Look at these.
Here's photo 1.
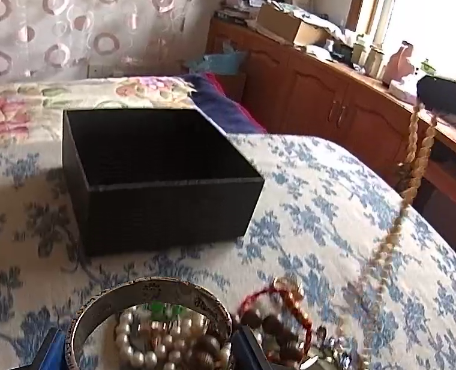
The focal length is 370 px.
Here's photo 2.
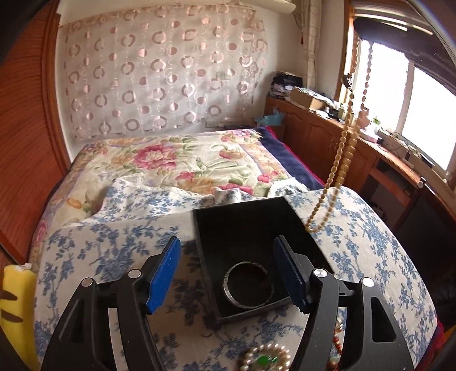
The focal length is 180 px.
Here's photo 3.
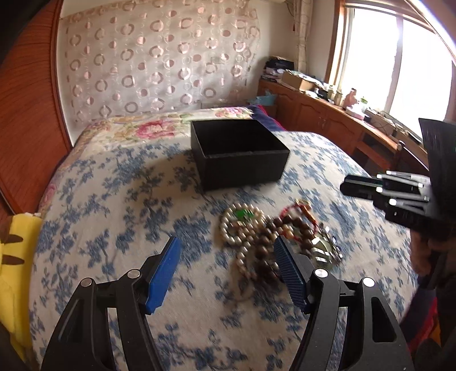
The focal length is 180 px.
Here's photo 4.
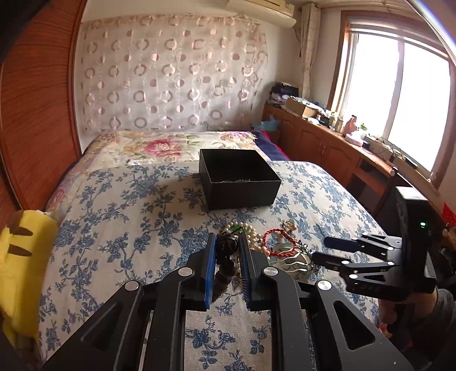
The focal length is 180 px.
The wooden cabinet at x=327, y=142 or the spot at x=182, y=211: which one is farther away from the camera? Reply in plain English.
In this photo, of the wooden cabinet at x=327, y=142 and the spot at x=182, y=211, the more distant one is the wooden cabinet at x=327, y=142.

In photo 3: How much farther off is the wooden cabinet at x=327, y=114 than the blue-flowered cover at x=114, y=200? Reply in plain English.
Relative to the blue-flowered cover at x=114, y=200, the wooden cabinet at x=327, y=114 is further back by 1002 mm.

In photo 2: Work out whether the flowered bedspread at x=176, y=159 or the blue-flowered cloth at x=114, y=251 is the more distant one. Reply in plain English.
Comparing how far the flowered bedspread at x=176, y=159 and the blue-flowered cloth at x=114, y=251 are from the camera, the farther is the flowered bedspread.

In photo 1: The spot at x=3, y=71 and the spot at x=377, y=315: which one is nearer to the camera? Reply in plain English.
Comparing the spot at x=3, y=71 and the spot at x=377, y=315, the smaller distance from the camera belongs to the spot at x=377, y=315.

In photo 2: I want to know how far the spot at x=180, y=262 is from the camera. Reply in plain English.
The scene depth at the spot at x=180, y=262 is 207 mm.

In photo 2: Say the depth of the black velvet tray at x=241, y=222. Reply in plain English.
The picture puts the black velvet tray at x=241, y=222 at a depth of 229 mm.

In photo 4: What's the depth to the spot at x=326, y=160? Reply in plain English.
By my estimate, the spot at x=326, y=160 is 1397 mm from the camera.

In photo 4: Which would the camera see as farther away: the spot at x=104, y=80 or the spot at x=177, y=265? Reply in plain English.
Checking the spot at x=104, y=80 against the spot at x=177, y=265, the farther from the camera turns out to be the spot at x=104, y=80.

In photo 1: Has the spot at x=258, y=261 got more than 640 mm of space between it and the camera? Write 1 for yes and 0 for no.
0

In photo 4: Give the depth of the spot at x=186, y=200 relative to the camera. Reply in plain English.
The spot at x=186, y=200 lies at roughly 312 mm from the camera.

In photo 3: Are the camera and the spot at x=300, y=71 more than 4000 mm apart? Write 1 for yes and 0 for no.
0

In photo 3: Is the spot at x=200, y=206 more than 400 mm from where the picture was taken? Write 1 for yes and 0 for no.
0

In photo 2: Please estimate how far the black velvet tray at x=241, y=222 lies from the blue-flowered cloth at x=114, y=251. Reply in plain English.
Taking depth into account, the black velvet tray at x=241, y=222 and the blue-flowered cloth at x=114, y=251 are 187 mm apart.

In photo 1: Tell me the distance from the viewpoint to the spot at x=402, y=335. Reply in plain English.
The camera sees the spot at x=402, y=335 at a depth of 252 mm.

